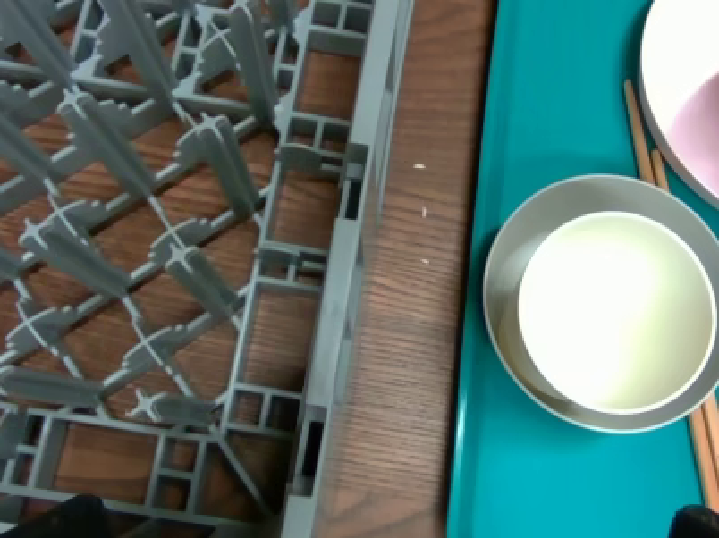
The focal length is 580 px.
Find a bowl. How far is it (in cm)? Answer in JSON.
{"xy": [594, 197], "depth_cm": 27.6}
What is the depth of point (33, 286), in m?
0.288
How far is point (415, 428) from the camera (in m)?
0.295
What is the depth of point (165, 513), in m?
0.257
